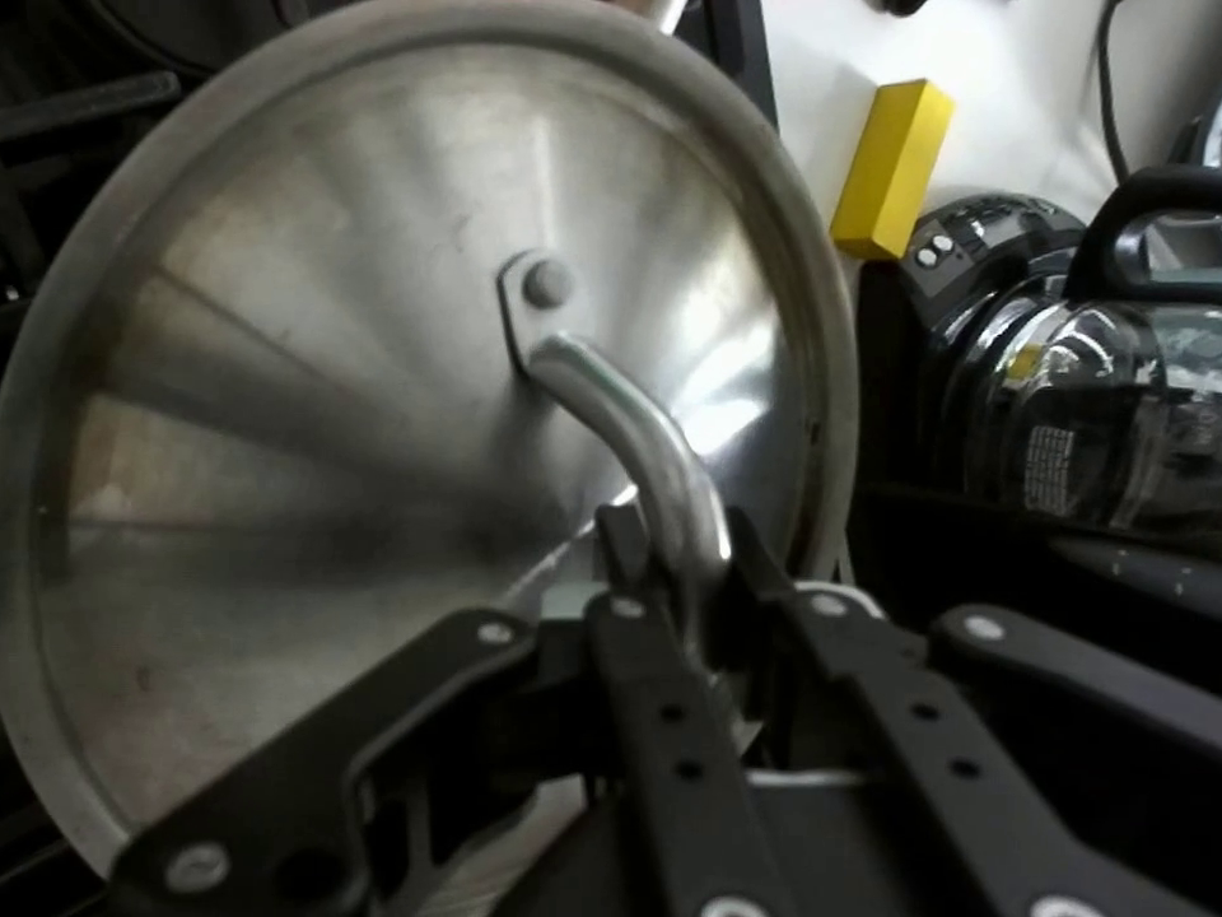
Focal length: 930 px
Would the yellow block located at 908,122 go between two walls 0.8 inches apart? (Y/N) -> N
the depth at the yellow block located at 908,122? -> Roughly 17.8 inches
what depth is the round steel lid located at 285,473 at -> Roughly 6.4 inches
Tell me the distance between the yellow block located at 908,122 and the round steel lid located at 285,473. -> Roughly 16.0 inches
